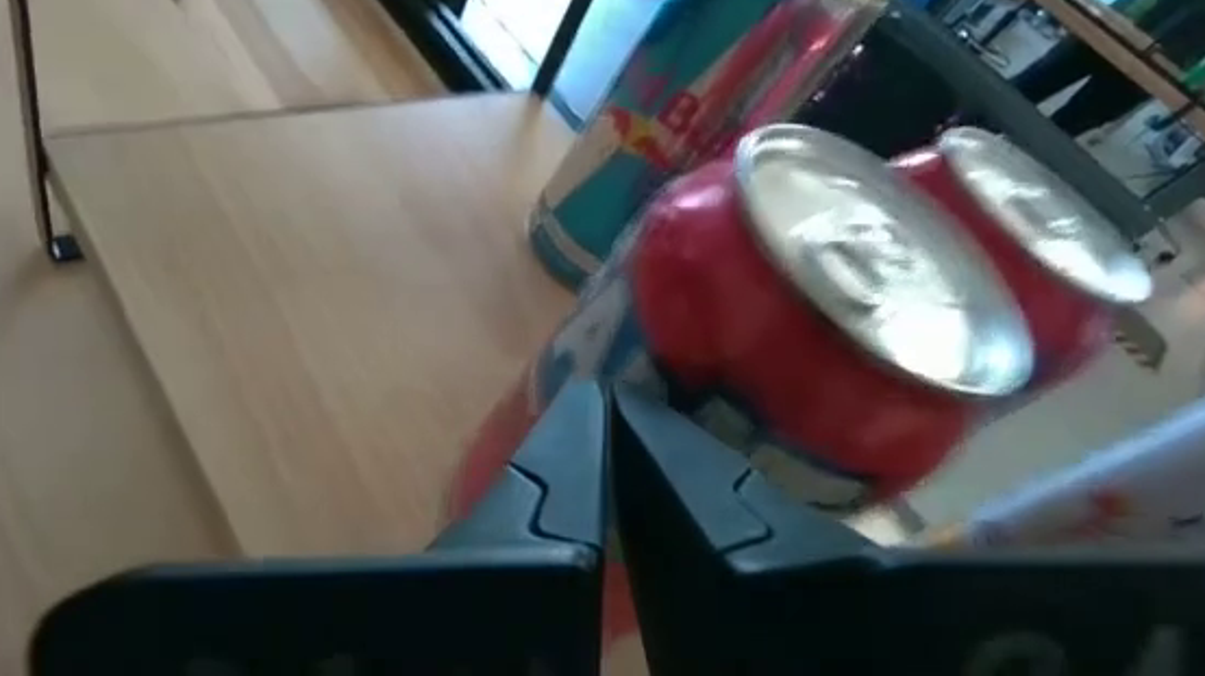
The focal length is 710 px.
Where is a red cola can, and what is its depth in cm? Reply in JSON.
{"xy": [1075, 274], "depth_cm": 14.4}
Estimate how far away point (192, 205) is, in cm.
20.6
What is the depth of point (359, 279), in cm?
21.8
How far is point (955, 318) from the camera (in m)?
0.11
